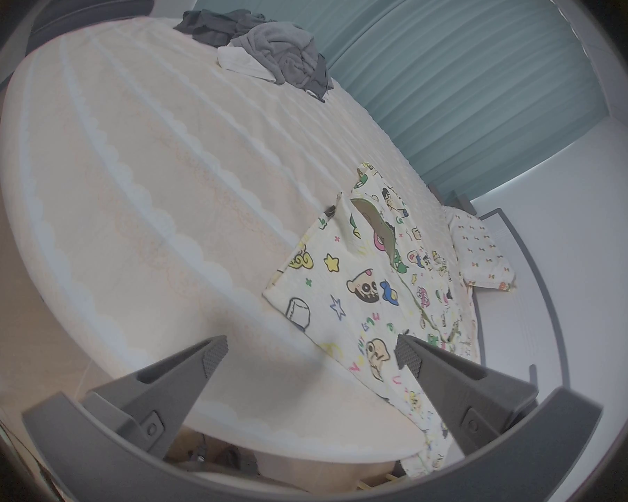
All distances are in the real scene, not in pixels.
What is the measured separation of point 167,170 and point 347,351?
23.7 cm

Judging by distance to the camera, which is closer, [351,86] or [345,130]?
[345,130]

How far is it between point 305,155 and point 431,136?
150.2cm

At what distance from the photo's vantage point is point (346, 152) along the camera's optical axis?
0.379 meters

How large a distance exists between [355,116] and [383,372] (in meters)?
0.875

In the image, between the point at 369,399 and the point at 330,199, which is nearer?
the point at 369,399

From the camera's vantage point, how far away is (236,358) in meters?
0.107

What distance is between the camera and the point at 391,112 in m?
1.115

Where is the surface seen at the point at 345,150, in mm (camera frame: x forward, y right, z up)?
(377, 72, 229)

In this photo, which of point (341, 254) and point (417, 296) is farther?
point (417, 296)

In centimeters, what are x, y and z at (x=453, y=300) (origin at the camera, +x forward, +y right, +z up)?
(45.2, 42.2, -14.9)

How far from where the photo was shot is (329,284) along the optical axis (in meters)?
0.184

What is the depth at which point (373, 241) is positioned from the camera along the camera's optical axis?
25.8 cm

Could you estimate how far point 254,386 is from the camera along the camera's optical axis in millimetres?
106

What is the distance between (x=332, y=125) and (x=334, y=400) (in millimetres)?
540

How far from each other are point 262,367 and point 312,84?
654 mm

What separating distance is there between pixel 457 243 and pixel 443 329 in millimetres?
807

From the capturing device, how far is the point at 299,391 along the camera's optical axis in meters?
0.123

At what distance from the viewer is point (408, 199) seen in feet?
1.829

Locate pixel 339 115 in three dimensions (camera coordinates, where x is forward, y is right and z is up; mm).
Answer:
(506, 85, 449)

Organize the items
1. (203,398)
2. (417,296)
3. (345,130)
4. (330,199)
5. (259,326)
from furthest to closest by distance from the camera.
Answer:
(345,130) > (417,296) > (330,199) > (259,326) > (203,398)

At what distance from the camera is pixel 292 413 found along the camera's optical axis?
112 millimetres

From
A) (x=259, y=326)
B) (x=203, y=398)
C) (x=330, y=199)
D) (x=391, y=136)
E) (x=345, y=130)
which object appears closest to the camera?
(x=203, y=398)
